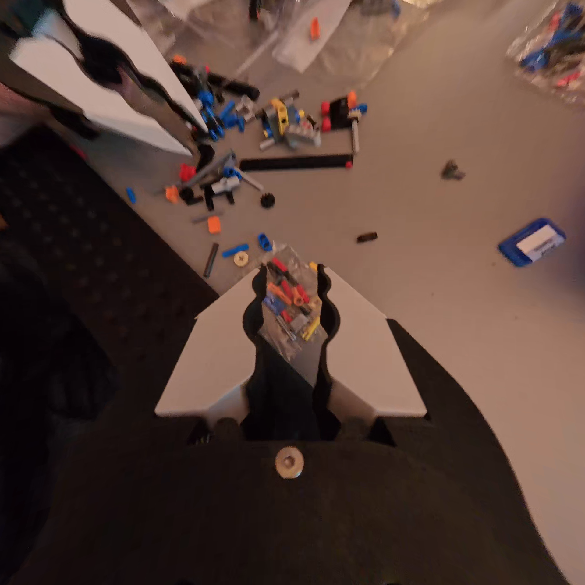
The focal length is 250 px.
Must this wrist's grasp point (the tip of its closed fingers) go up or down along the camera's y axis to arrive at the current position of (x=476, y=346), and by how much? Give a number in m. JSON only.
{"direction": "down", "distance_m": 0.052}

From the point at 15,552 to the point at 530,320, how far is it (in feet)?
1.833

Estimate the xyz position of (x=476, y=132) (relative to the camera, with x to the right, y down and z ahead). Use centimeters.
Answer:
(15.1, -13.1, 20.0)

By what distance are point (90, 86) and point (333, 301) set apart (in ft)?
0.681

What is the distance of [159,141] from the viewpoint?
17.8 centimetres

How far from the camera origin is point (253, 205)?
224 millimetres

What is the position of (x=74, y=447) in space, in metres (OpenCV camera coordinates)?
(-0.265, 0.188, 0.298)

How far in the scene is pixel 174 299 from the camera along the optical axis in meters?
0.194

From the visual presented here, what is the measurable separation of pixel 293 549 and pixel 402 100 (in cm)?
29.4

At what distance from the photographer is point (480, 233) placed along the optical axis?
0.607 ft

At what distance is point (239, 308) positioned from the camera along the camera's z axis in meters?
0.098

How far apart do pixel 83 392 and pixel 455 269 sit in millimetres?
436

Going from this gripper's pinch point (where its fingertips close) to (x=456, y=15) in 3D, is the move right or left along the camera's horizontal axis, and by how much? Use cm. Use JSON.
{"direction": "right", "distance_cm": 14.9}

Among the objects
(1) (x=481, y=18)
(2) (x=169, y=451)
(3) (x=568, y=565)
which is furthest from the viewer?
(1) (x=481, y=18)

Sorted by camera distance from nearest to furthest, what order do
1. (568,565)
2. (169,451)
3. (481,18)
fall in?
1. (169,451)
2. (568,565)
3. (481,18)

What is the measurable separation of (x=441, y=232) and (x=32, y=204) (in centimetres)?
37.9

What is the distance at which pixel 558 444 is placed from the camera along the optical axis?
0.153 m

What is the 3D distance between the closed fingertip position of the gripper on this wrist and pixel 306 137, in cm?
11.9

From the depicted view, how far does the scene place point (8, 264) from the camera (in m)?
0.362

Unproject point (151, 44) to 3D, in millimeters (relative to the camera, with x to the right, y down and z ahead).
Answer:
(-93, -164, 163)

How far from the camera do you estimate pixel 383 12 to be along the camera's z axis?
236 millimetres

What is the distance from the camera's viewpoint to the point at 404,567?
0.124 ft

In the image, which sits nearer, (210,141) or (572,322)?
(572,322)

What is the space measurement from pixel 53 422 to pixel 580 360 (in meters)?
0.505

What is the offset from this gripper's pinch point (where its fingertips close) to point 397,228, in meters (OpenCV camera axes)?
(0.083, -0.037, 0.044)

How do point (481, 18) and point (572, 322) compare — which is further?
point (481, 18)
